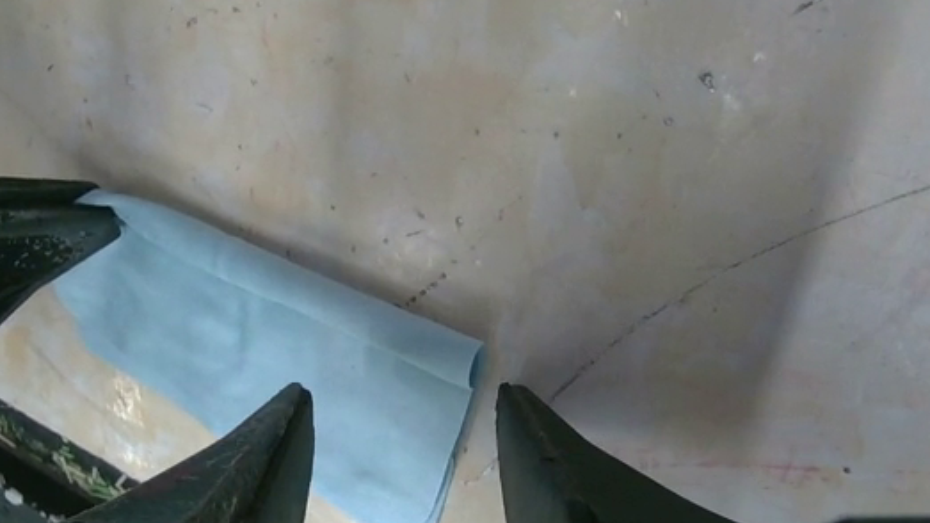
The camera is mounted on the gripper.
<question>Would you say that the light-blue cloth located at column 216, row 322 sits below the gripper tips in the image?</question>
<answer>No.</answer>
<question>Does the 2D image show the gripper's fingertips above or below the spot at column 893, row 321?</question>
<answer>The gripper's fingertips appear below the spot at column 893, row 321 in the 2D image.</answer>
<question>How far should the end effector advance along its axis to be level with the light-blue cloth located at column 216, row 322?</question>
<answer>Counting only the direction the gripper points, the light-blue cloth is ahead of the jaw tips by 3.7 centimeters.</answer>
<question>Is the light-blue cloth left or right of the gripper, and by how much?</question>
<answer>Lining my fingers up with the light-blue cloth takes a sideways move of 5.3 centimeters left.</answer>
